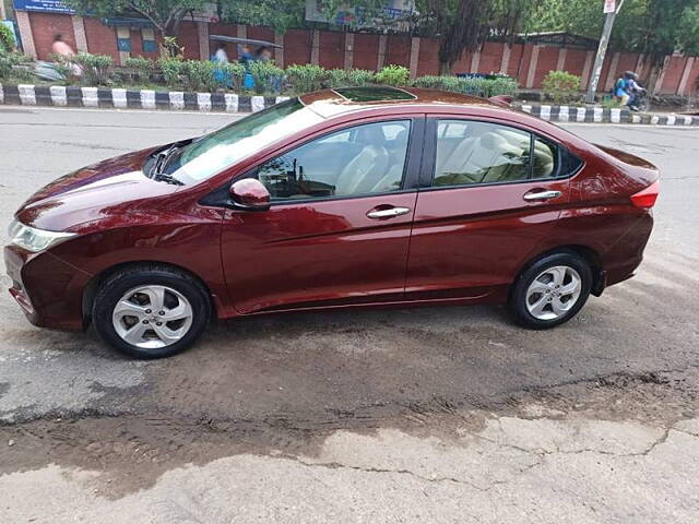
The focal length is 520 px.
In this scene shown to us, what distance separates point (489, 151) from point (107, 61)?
14.2 metres

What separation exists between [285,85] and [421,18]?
1026cm

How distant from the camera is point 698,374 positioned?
11.2ft

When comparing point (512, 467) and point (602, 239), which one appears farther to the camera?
point (602, 239)

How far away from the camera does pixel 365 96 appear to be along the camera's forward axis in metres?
3.62

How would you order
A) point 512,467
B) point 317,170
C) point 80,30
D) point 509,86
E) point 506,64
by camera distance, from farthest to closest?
point 506,64
point 80,30
point 509,86
point 317,170
point 512,467

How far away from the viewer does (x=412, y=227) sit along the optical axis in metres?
3.23

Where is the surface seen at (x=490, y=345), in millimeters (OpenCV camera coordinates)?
(967, 571, 3568)

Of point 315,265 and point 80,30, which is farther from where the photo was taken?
point 80,30

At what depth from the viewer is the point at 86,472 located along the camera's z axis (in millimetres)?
2328

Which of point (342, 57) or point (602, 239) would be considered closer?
point (602, 239)

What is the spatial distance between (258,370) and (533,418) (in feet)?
5.22

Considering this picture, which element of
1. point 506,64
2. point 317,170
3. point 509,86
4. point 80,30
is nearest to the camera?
point 317,170

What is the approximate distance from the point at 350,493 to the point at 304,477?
224 millimetres

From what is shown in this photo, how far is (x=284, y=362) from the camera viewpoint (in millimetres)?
3191

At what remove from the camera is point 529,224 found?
344cm

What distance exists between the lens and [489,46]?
27.2 meters

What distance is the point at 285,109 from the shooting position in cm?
372

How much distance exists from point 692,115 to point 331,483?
24243 mm

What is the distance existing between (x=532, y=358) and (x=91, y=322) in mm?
2771

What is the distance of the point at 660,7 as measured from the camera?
22.8 metres

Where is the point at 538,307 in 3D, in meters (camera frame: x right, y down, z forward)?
(1.36, 0.33, 3.75)

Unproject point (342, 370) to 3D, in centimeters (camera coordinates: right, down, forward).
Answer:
(-4, 66, 316)
